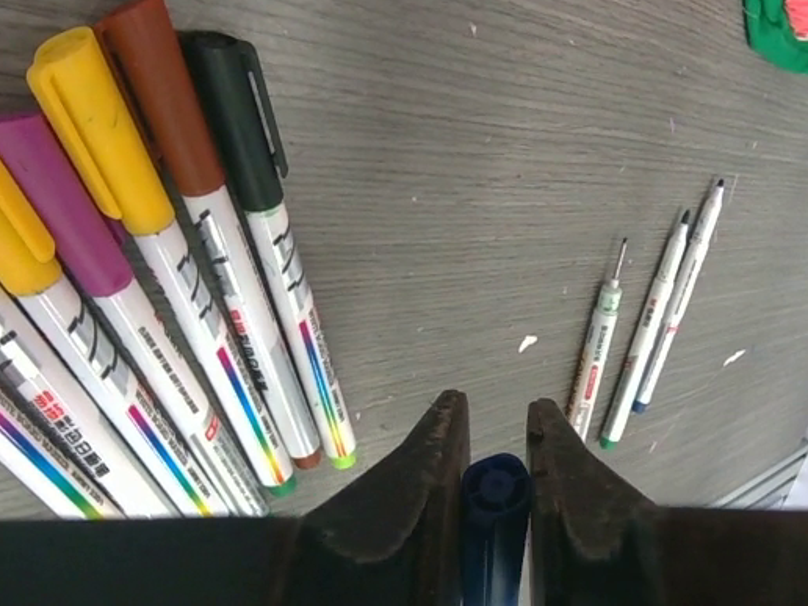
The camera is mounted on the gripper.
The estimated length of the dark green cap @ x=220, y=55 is 4 cm.
